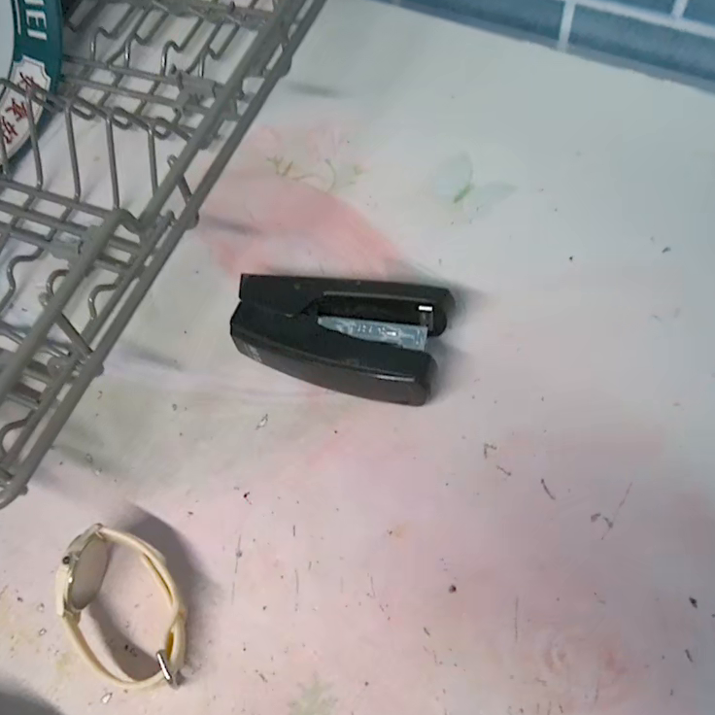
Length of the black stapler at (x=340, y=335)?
about 9.3 centimetres
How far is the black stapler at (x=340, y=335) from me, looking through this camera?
about 30.8 centimetres
